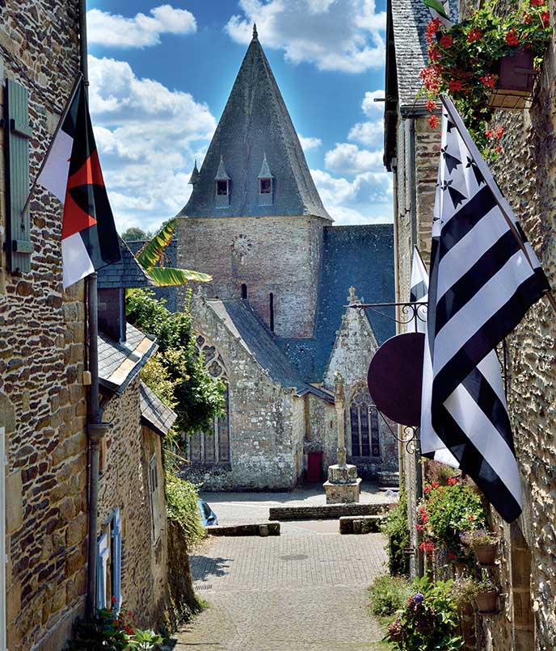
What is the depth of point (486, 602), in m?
7.301
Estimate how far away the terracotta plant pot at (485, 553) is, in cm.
743.4
